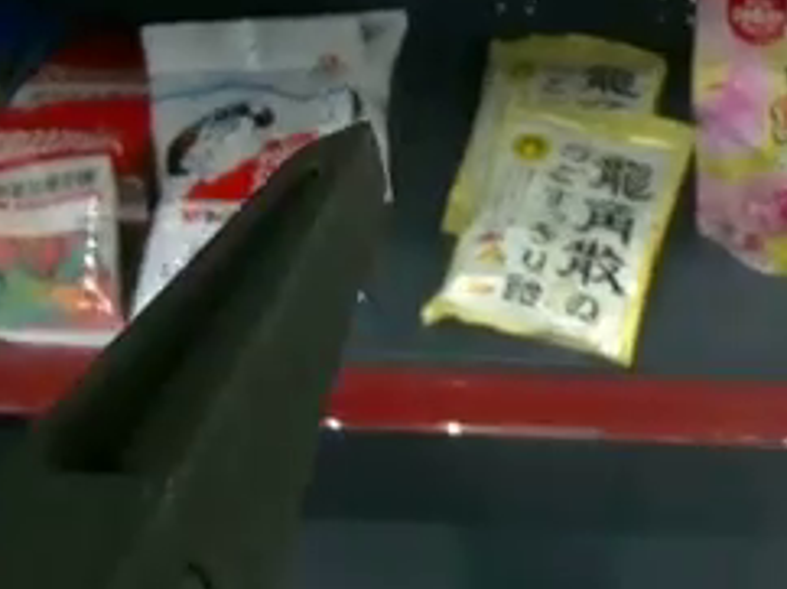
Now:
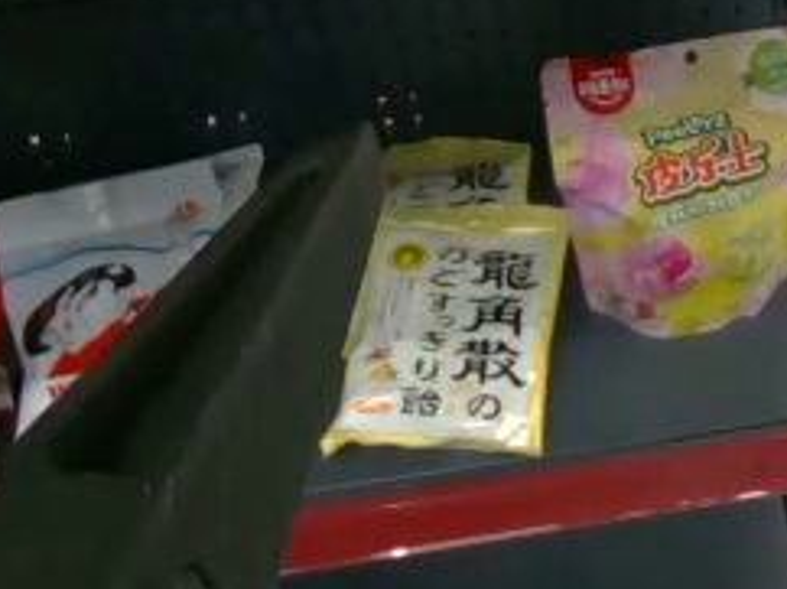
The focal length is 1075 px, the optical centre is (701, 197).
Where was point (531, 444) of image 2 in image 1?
[622, 353]
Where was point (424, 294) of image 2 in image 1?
[541, 187]
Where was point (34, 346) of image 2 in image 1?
[174, 168]
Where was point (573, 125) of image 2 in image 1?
[722, 48]
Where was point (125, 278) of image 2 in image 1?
[264, 118]
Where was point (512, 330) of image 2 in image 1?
[620, 238]
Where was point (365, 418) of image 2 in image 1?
[467, 296]
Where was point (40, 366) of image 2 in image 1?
[176, 187]
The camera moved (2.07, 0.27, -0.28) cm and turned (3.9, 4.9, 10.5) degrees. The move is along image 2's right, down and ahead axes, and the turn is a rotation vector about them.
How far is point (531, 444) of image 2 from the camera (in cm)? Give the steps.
Same point in image 1: (622, 353)
Lens distortion: small
Without the rotation = (622, 353) rotated by (-3.9, -4.9, -10.5) degrees = (565, 451)
Shift in x = 565 - 531 = 34 px
Pixels from centre = 565 - 701 = -136 px
Depth = (focal length × move right - pixels from centre × move ahead) / shift = (1075 × 2.07 - (-136) × (-0.28)) / 34 = (2225.25 - 38.08) / 34 = 2187.17 / 34 = 64.3 cm
